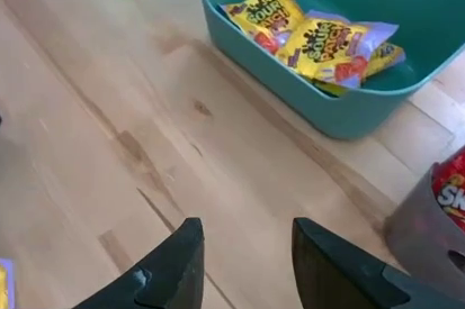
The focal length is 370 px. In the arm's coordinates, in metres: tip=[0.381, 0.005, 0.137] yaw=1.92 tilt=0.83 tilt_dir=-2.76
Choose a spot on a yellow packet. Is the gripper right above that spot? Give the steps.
Yellow packet: at (267, 16)
Where the gripper would land: (246, 305)
Gap right in the image: about 0.027 m
Gap up in the image: about 0.252 m
Image right, in the arm's axes = (cos(yaw), sin(yaw)) = (cos(1.92), sin(1.92)) = (-0.342, 0.940)
Image up, in the arm's axes = (-sin(yaw), cos(yaw)) = (-0.940, -0.342)
Move = gap right * image right + gap up * image up = 0.027 * (-0.342, 0.940) + 0.252 * (-0.940, -0.342) = (-0.246, -0.061) m
Goal = tip + move = (0.381, 0.005) + (-0.246, -0.061) = (0.135, -0.056) m
Length of the move = sqrt((-0.246)^2 + (-0.061)^2) = 0.253 m
Lined up (within 0.02 m)? 0.253 >= 0.02, so no
